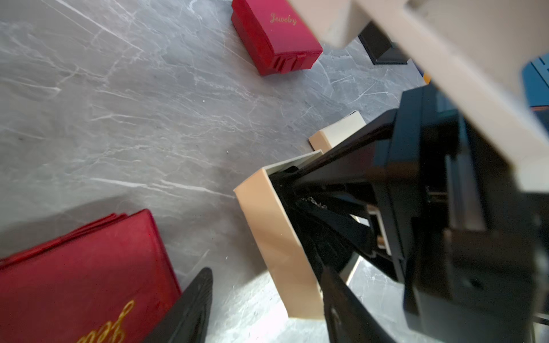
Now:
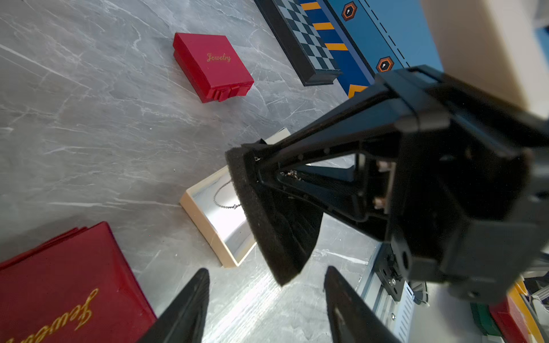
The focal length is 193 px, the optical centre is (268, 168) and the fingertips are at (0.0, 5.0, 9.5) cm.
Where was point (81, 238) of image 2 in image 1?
[119, 228]
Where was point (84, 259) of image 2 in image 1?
[120, 257]
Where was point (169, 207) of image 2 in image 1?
[220, 196]
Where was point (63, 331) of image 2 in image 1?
out of view
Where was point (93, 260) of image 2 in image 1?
[130, 260]
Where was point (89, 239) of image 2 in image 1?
[129, 230]
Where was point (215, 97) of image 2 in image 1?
[277, 67]
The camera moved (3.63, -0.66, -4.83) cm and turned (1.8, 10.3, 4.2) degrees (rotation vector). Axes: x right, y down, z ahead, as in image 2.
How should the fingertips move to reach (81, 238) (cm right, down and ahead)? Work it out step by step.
Match in image 1: (119, 228)
Lens distortion: small
Without the rotation = (119, 228) rotated by (-1.8, -10.3, -4.2) degrees = (58, 261)
Parallax in x = 58 - 81 = -23 px
Pixels from centre = 58 - 268 = -210 px
Depth = (focal length * move right - pixels from centre * move ahead) / parallax = (193 * 3.63 - (-210) * (-4.83)) / (-23) = (700.59 - 1014.3) / (-23) = -313.71 / (-23) = 13.6 cm
Right of the camera ≈ -13.3 cm
Down from the camera ≈ 4.7 cm
From the fingertips = (right, down, depth) - fingertips = (-13.3, 4.7, 13.6) - (0.0, 5.0, 9.5) = (-13.3, -0.3, 4.1) cm
Between the fingers? no
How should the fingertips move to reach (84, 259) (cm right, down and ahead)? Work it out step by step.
Match in image 1: (120, 257)
Lens distortion: small
Without the rotation = (120, 257) rotated by (-1.8, -10.3, -4.2) degrees = (61, 296)
Parallax in y = 296 - 259 = 37 px
Pixels from centre = 296 - 168 = 128 px
Depth = (focal length * move down - pixels from centre * move ahead) / parallax = (193 * (-0.66) - 128 * (-4.83)) / 37 = (-127.38 - (-618.24)) / 37 = 490.86 / 37 = 13.3 cm
Right of the camera ≈ -12.7 cm
Down from the camera ≈ 5.9 cm
From the fingertips = (right, down, depth) - fingertips = (-12.7, 5.9, 13.3) - (0.0, 5.0, 9.5) = (-12.7, 0.9, 3.8) cm
Between the fingers? no
